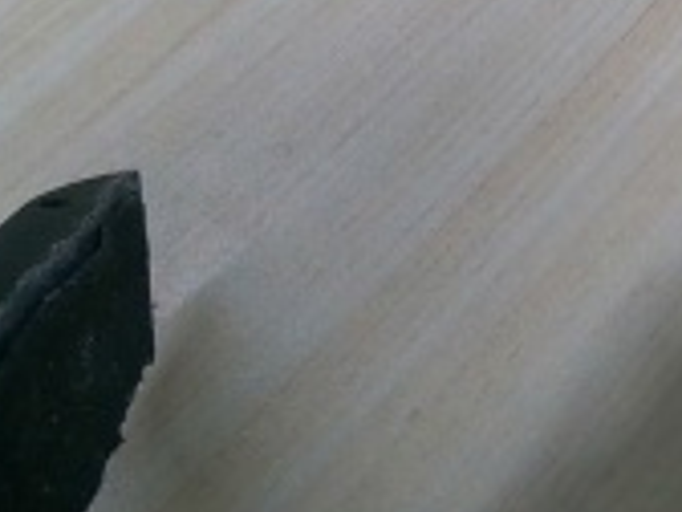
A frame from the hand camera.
Which has more distance from the camera: the point at x=606, y=18 or the point at x=58, y=213?
Ranking the point at x=58, y=213 and the point at x=606, y=18 by depth, the farther comes out as the point at x=606, y=18.
Along the viewing direction, how far away is the point at x=456, y=245?
The camera is separated from the point at x=456, y=245 by 4.6 in.
When you look at this photo, can you tell me which of the two, the point at x=359, y=302 or the point at x=131, y=384, is positioned farther away from the camera that took it?
Given the point at x=359, y=302 and the point at x=131, y=384, the farther one from the lens is the point at x=359, y=302.
If you measured straight from the point at x=359, y=302 to the point at x=631, y=400 with a ruler, what would you get?
A string stretched from the point at x=359, y=302 to the point at x=631, y=400 would measure 1.4 in.
What is the true 3D distance from the point at x=58, y=213 to the point at x=456, y=245?
Measured point to point, the point at x=58, y=213 and the point at x=456, y=245 are 2.1 in apart.
is the camera less than 7 in away from the point at x=140, y=14
Yes.
distance from camera to the point at x=631, y=400?
Looking through the camera, the point at x=631, y=400 is about 4.4 in away.
If you stretched a string from the point at x=140, y=14 straight to the point at x=131, y=384, how long would it be?
The vector from the point at x=140, y=14 to the point at x=131, y=384 has a length of 2.4 in.
